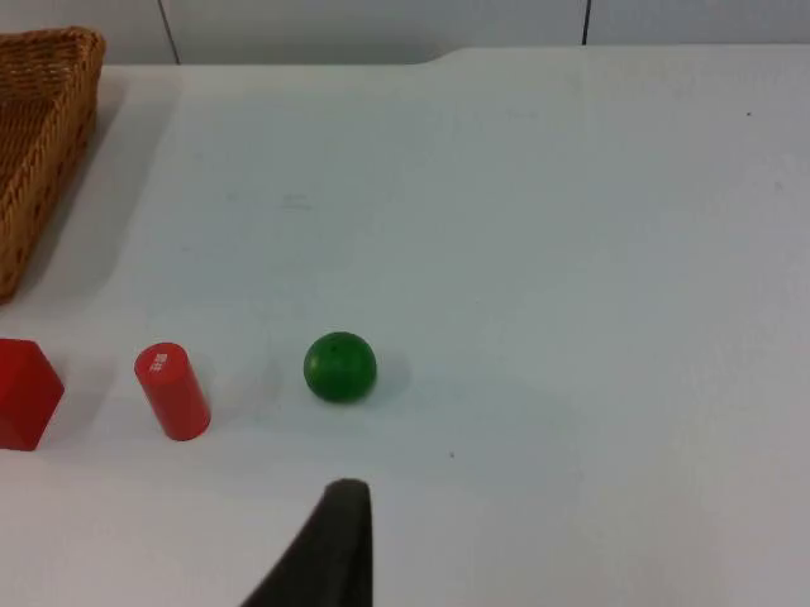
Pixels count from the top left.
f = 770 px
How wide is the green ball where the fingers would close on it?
approximately 4.3 cm
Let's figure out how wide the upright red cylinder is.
approximately 2.8 cm
